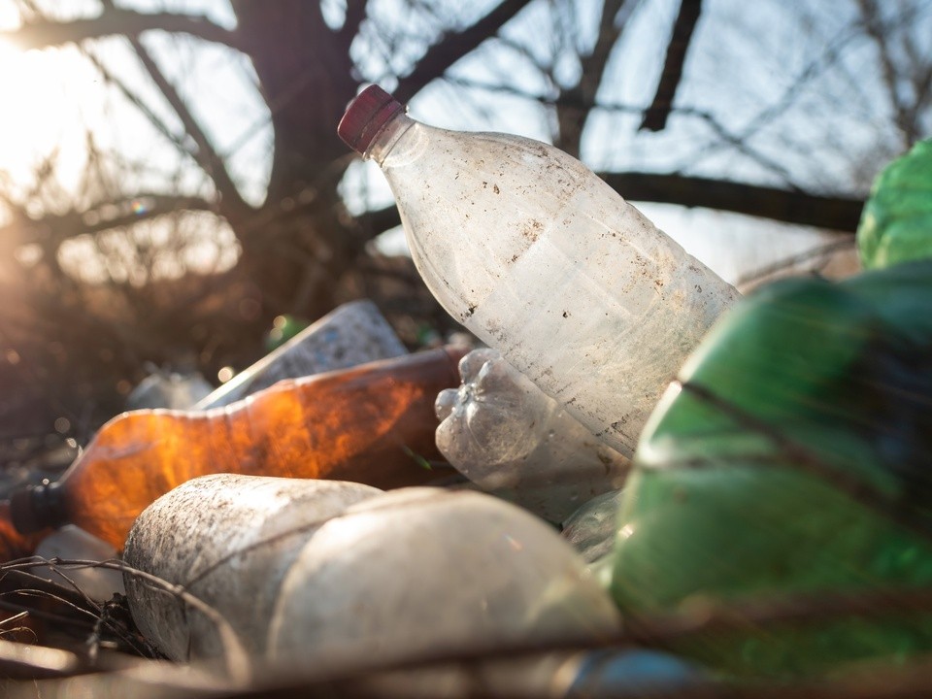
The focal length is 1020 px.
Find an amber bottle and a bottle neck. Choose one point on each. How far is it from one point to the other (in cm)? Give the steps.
Amber bottle: pixel (252, 441), depth ≈ 57.7 cm
Bottle neck: pixel (38, 508), depth ≈ 55.2 cm
Difference across the image ≈ 11.6 cm
Depth difference = 57.7 - 55.2 = 2.5 cm
Total distance = √(difference across the image² + depth difference²) = √(11.6² + 2.5²) = 11.9 cm
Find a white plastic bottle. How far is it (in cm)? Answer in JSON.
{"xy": [545, 263], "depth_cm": 48.0}
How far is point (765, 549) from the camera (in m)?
0.30
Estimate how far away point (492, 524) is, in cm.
33.0
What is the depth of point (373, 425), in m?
0.58
